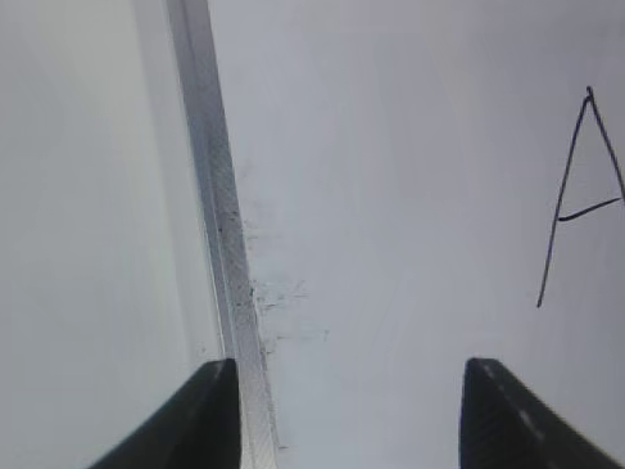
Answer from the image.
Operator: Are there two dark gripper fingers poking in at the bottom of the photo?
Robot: Yes
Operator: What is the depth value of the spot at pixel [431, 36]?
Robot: 297 mm
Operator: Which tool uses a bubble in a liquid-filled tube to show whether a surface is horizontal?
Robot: A spirit level
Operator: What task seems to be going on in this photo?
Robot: The gripper seems to be at a whiteboard to write on it or wipe it clean.
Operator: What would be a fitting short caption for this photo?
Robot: Letter A on a whiteboard
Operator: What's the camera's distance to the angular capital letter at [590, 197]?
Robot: 313 mm
